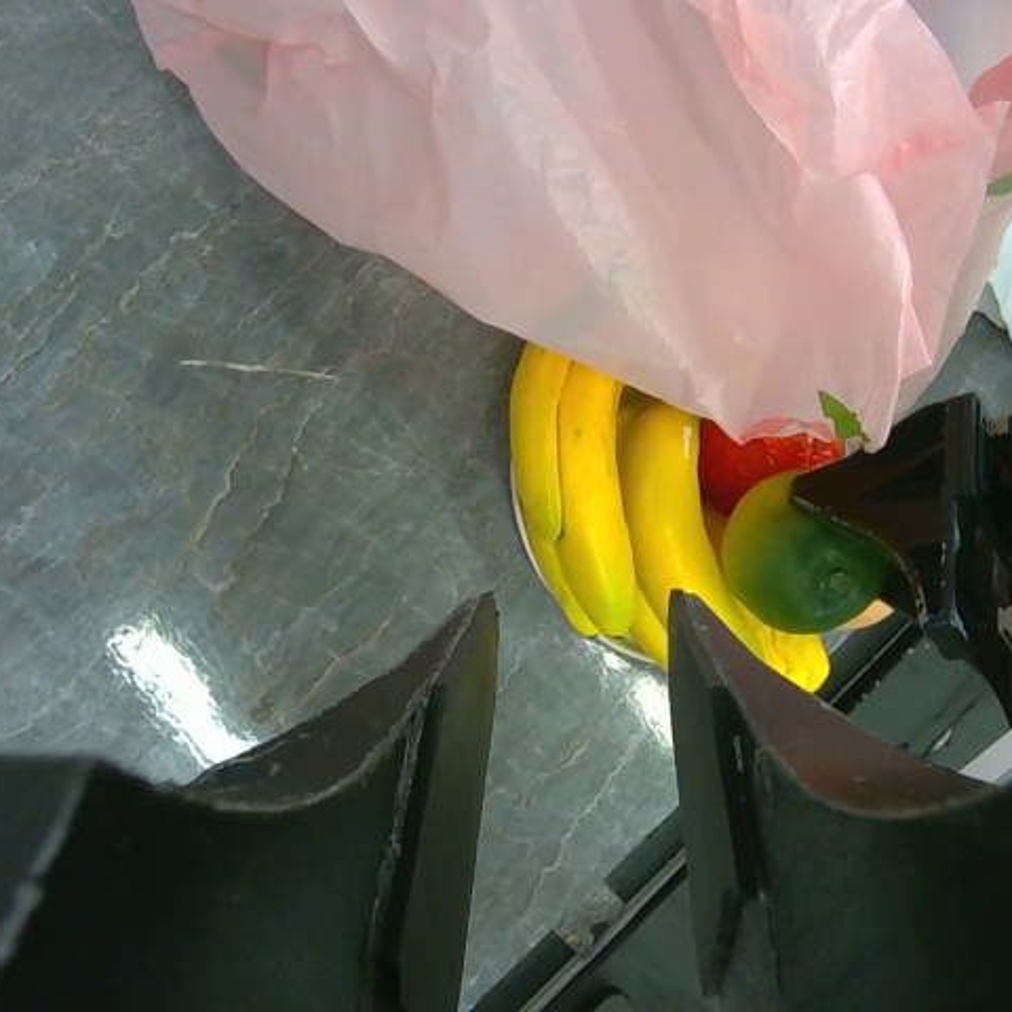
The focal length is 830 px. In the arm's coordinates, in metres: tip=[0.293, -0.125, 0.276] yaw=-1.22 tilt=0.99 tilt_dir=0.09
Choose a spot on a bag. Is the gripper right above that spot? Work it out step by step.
Bag: at (711, 199)
Where the gripper would land: (390, 580)
Error right in the image ≈ 0.079 m
Error up in the image ≈ 0.126 m
Image right, in the arm's axes = (cos(yaw), sin(yaw)) = (cos(-1.22), sin(-1.22)) = (0.344, -0.939)
Image up, in the arm's axes = (-sin(yaw), cos(yaw)) = (0.939, 0.344)
Move = error right × image right + error up × image up = 0.079 × (0.344, -0.939) + 0.126 × (0.939, 0.344) = (0.145, -0.031) m
New position = tip + move = (0.293, -0.125) + (0.145, -0.031) = (0.438, -0.156) m
Distance to move = √(0.145² + (-0.031)²) = 0.148 m
Lined up (within 0.02 m)? 0.148 ≥ 0.02, so no
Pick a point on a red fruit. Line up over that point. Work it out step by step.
Red fruit: at (734, 464)
Where the gripper would land: (390, 580)
Error right in the image ≈ 0.154 m
Error up in the image ≈ 0.054 m
Image right, in the arm's axes = (cos(yaw), sin(yaw)) = (cos(-1.22), sin(-1.22)) = (0.344, -0.939)
Image up, in the arm's axes = (-sin(yaw), cos(yaw)) = (0.939, 0.344)
Move = error right × image right + error up × image up = 0.154 × (0.344, -0.939) + 0.054 × (0.939, 0.344) = (0.104, -0.126) m
New position = tip + move = (0.293, -0.125) + (0.104, -0.126) = (0.397, -0.251) m
Distance to move = √(0.104² + (-0.126)²) = 0.163 m
Lined up to begin with (within 0.02 m)? 0.163 ≥ 0.02, so no
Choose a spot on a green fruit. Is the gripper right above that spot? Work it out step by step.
Green fruit: at (795, 568)
Where the gripper would land: (390, 580)
Error right in the image ≈ 0.155 m
Error up in the image ≈ 0.005 m
Image right, in the arm's axes = (cos(yaw), sin(yaw)) = (cos(-1.22), sin(-1.22)) = (0.344, -0.939)
Image up, in the arm's axes = (-sin(yaw), cos(yaw)) = (0.939, 0.344)
Move = error right × image right + error up × image up = 0.155 × (0.344, -0.939) + 0.005 × (0.939, 0.344) = (0.058, -0.144) m
New position = tip + move = (0.293, -0.125) + (0.058, -0.144) = (0.351, -0.269) m
Distance to move = √(0.058² + (-0.144)²) = 0.155 m
Lined up (within 0.02 m)? 0.155 ≥ 0.02, so no
